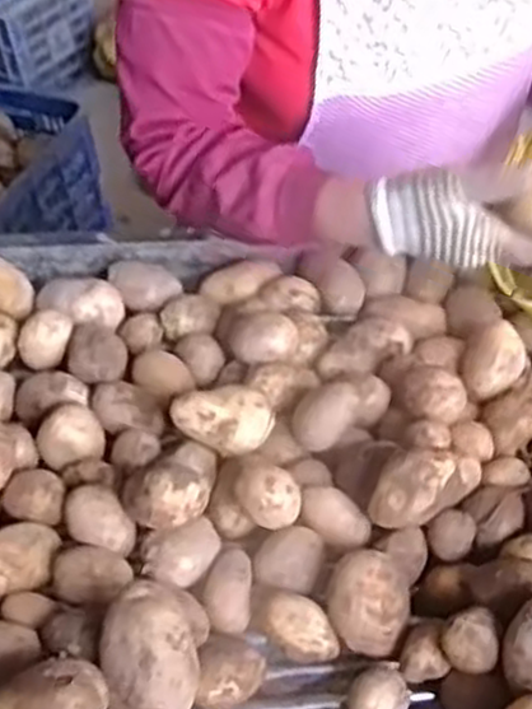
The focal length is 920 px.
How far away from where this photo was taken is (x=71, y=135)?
1.77 metres

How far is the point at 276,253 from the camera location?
1005 millimetres

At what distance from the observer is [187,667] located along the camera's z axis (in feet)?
2.06

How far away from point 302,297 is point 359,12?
0.27m

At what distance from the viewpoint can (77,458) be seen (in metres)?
0.81

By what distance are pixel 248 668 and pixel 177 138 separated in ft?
1.43

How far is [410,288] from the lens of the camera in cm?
98.9

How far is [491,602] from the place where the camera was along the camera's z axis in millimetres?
657

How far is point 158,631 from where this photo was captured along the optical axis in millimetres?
614

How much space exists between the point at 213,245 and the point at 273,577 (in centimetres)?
41.7

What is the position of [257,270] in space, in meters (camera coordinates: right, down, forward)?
(-0.006, -0.081, 0.987)

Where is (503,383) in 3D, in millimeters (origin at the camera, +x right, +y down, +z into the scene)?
(220, 28, 844)

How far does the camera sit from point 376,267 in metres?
1.00

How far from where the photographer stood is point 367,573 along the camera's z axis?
0.68m

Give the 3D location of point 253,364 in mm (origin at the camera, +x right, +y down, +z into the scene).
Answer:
(-10, 13, 857)
